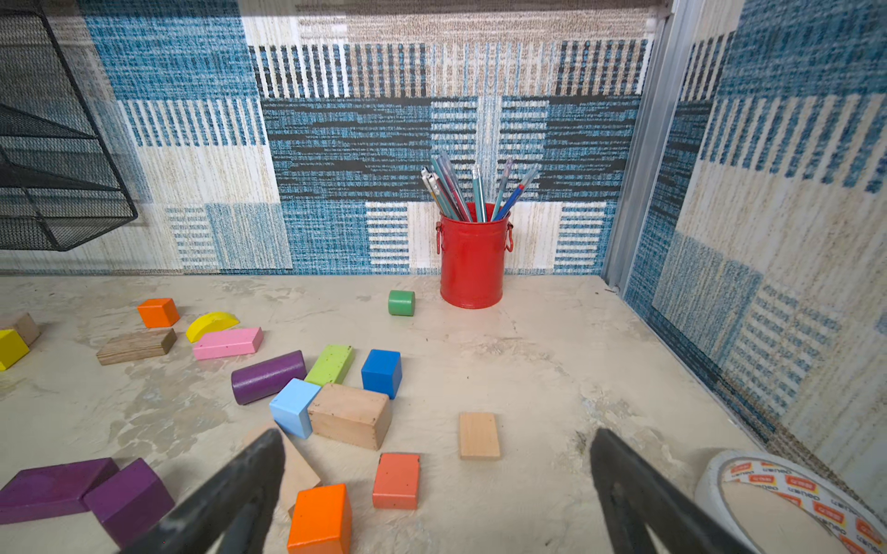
how should the end effector move to reach the tape roll at (797, 485), relative to itself
Use m. Tell me briefly. Answer: You'd move 0.243 m to the right, 0.127 m down and 0.069 m forward.
